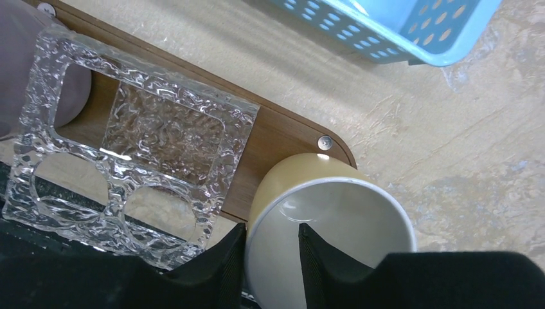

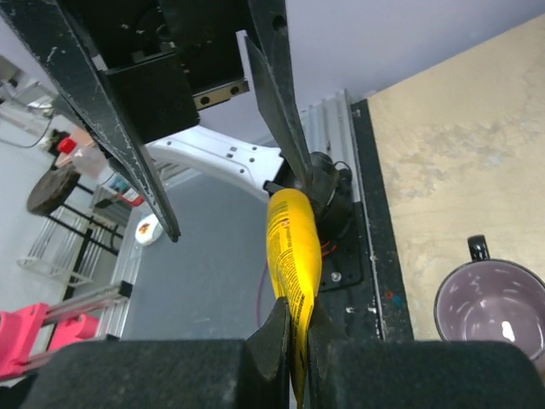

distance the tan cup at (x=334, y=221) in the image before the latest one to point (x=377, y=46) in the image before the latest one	0.12 meters
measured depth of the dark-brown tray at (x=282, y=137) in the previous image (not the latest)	0.22 meters
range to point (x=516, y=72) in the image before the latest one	0.24 meters
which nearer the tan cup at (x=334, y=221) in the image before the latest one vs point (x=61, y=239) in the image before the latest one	The tan cup at (x=334, y=221) in the image before the latest one
